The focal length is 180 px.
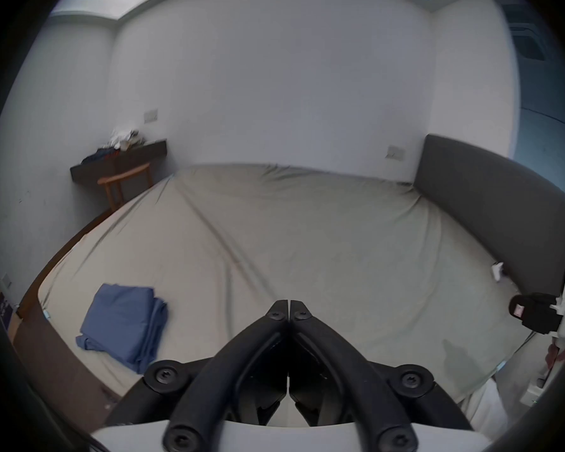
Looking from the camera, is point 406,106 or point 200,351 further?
point 406,106

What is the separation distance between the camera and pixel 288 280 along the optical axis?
1.469 feet

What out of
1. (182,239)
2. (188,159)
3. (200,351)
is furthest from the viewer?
(188,159)

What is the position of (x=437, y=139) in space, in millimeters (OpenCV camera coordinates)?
(1175, -657, 924)

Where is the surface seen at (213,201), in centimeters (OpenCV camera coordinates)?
(-32.5, -11.4, 80.6)

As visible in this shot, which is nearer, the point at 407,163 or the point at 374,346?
the point at 374,346

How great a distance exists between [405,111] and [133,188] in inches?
88.63

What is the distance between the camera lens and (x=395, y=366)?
24.1 centimetres

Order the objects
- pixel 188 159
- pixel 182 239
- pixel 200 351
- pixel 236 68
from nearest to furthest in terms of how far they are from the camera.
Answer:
pixel 200 351 < pixel 182 239 < pixel 236 68 < pixel 188 159

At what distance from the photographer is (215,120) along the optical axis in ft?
3.998

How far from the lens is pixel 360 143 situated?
122.7 centimetres

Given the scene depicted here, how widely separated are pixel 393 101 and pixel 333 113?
51.4cm

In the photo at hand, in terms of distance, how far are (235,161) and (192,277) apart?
1.177 m

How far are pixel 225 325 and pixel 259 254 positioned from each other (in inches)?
9.45

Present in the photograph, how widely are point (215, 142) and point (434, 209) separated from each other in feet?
5.690

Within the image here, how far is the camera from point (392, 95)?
97.5 centimetres

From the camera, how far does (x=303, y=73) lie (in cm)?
99.2

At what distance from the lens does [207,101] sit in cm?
113.5

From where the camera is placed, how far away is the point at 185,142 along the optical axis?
51.79 inches

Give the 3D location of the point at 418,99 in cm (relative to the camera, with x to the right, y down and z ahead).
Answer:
(109.6, -102.8, 93.4)

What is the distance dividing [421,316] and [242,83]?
1633 millimetres

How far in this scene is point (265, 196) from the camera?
2.883ft

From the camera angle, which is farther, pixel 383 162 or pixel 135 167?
pixel 383 162
